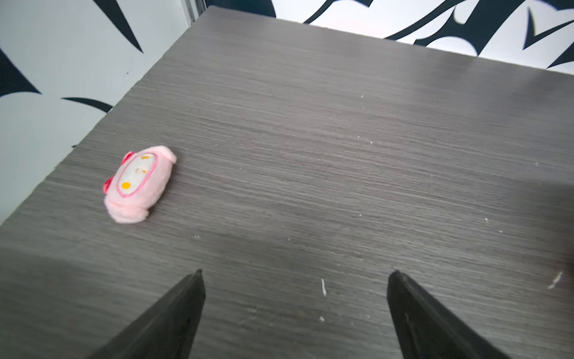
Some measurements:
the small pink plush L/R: Left
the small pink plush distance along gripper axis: 6.7 cm
